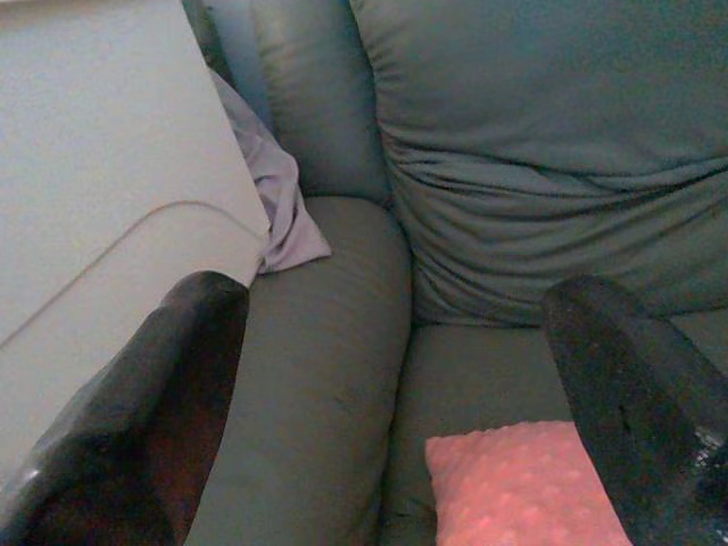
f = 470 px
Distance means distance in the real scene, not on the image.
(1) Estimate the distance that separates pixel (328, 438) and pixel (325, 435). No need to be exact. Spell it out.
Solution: Three millimetres
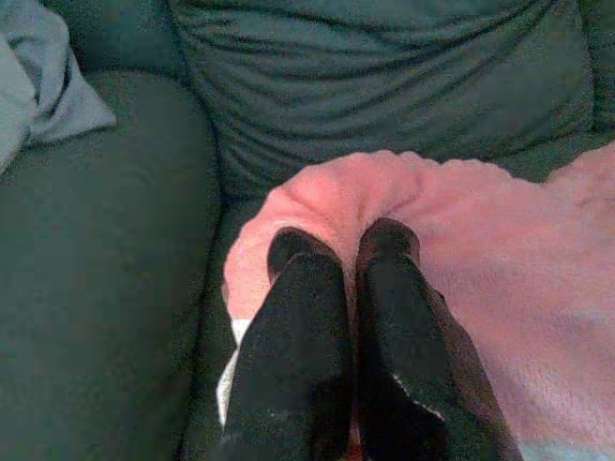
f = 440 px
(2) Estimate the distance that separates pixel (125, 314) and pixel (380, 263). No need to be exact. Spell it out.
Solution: Two hundred seventy-six millimetres
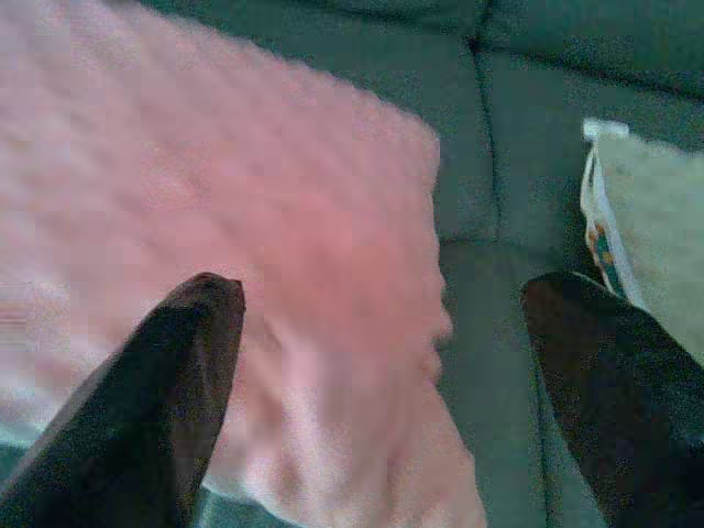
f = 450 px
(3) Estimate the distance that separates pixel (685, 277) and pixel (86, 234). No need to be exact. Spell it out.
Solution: Two hundred eighty-nine millimetres
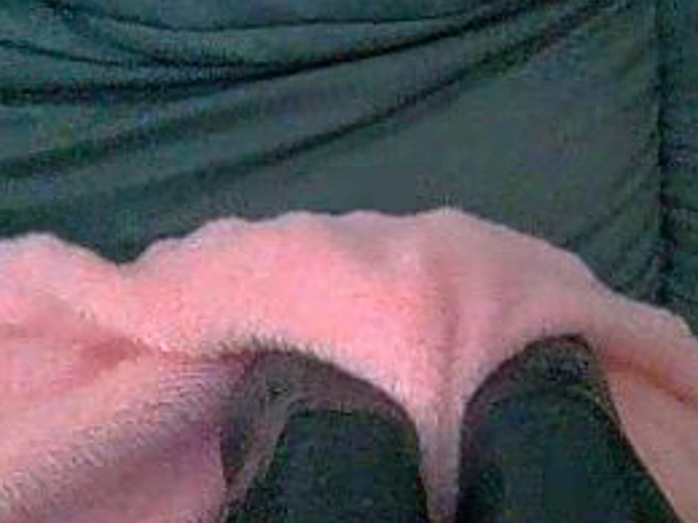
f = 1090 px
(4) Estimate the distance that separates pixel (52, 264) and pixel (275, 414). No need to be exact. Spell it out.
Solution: Fifty-one millimetres
